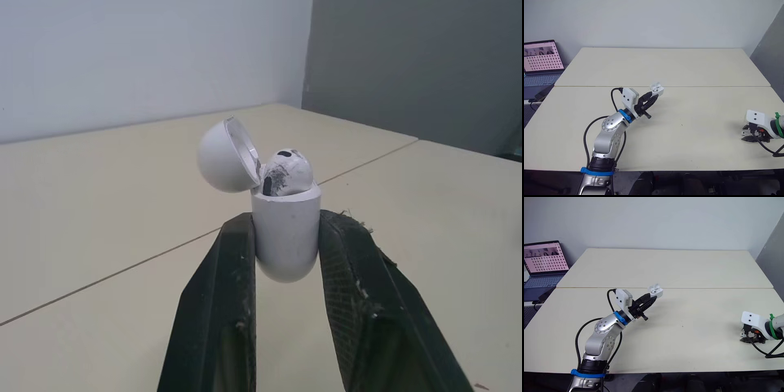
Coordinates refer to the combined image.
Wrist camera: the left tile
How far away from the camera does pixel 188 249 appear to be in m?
0.282

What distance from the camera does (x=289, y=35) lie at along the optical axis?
877 mm

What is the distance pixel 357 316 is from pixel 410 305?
0.034 feet

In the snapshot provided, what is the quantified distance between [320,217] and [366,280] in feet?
0.087

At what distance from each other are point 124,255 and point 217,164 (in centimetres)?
21.9

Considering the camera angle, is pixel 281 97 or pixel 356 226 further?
pixel 281 97

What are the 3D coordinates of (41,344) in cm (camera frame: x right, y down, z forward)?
(-13.4, 9.0, 19.3)

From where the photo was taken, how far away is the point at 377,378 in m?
0.063

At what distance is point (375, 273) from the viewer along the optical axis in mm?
66

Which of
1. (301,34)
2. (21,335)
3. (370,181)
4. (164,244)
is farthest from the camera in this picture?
(301,34)

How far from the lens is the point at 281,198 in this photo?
83 mm

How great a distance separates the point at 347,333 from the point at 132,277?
0.219 metres

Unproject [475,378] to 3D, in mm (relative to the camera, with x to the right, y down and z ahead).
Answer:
(119, 101, 175)

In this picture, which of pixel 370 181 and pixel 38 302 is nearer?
pixel 38 302

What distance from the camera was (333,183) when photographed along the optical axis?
0.427 metres

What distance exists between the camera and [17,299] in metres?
0.222

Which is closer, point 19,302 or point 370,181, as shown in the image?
point 19,302

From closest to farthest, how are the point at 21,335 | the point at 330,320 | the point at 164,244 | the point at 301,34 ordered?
the point at 330,320, the point at 21,335, the point at 164,244, the point at 301,34

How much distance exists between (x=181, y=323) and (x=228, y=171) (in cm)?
4.0

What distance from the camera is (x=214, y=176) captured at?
0.288 ft

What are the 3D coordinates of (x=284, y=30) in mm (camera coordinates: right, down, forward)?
(63, -450, 859)

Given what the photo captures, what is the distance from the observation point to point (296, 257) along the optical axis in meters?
0.086
